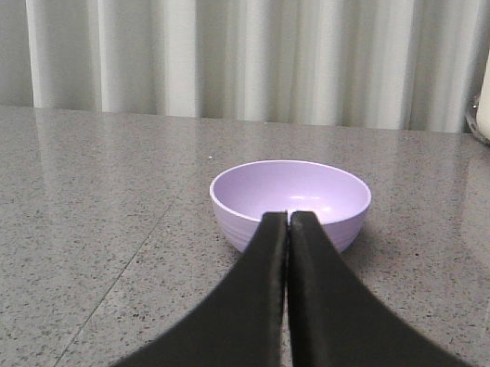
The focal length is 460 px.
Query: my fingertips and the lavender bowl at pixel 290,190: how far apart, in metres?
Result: 0.316 m
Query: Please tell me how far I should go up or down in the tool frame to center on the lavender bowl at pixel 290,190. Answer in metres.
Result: 0.139 m down
